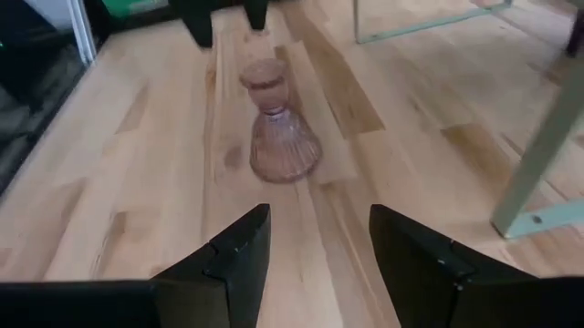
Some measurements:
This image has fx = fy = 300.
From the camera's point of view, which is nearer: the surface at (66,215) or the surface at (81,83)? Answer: Should be the surface at (66,215).
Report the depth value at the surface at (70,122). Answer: Its depth is about 399 millimeters.
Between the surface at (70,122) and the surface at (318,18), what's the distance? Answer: I get 406 millimeters.
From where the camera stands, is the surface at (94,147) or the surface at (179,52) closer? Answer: It looks like the surface at (94,147) is nearer.
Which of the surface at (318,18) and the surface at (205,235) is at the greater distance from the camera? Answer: I think the surface at (318,18).
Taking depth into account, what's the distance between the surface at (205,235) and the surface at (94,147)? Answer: It's about 215 millimeters.
